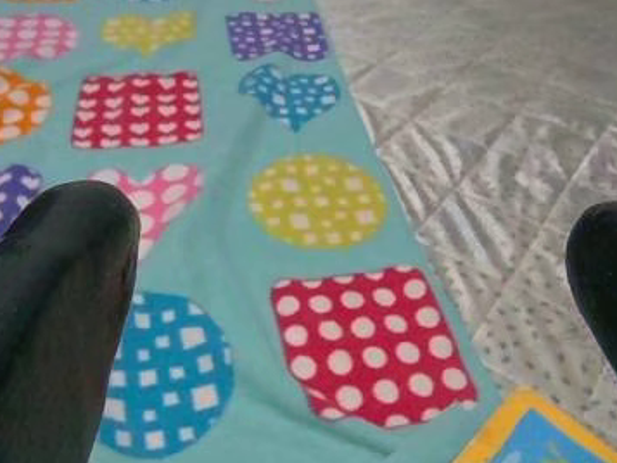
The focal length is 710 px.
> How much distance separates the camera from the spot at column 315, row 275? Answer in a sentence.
The spot at column 315, row 275 sits about 24.4 inches away.
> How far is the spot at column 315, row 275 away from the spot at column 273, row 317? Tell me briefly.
Roughly 2.4 inches in a straight line.
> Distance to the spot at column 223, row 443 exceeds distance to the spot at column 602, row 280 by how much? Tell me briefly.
15.6 inches behind.
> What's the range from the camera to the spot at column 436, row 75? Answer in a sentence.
The depth is 36.4 inches.
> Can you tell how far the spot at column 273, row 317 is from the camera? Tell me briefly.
22.8 inches, roughly.
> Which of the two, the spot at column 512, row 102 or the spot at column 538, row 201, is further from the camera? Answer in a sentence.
The spot at column 512, row 102 is farther.
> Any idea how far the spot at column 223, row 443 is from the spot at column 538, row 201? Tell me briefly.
About 16.9 inches.
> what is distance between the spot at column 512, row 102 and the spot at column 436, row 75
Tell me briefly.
Approximately 4.2 inches.
